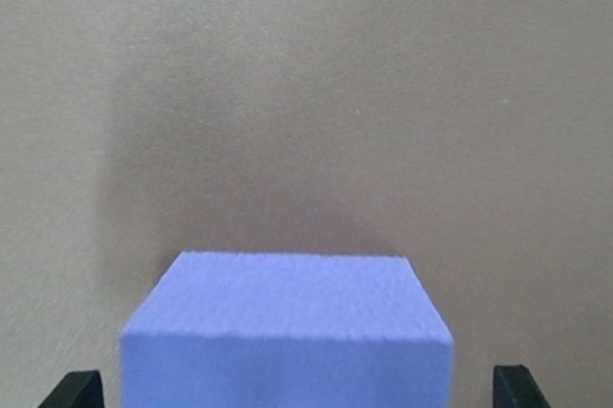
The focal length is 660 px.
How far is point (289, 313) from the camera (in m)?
0.13
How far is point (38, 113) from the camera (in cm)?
17.2
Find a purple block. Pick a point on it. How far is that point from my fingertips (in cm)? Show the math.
Where the fingertips would meet: pixel (298, 379), depth ≈ 16.4 cm
Purple block: pixel (287, 379), depth ≈ 11.9 cm
Forward = object depth - fingertip depth = 11.9 - 16.4 = -4.5 cm
Right of the fingertips ≈ 0.1 cm
Down from the fingertips ≈ -1.6 cm
Total distance = √(forward² + right² + down²) = √((-4.5)² + 0.1² + (-1.6)²) = 4.8 cm
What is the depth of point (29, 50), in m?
0.17
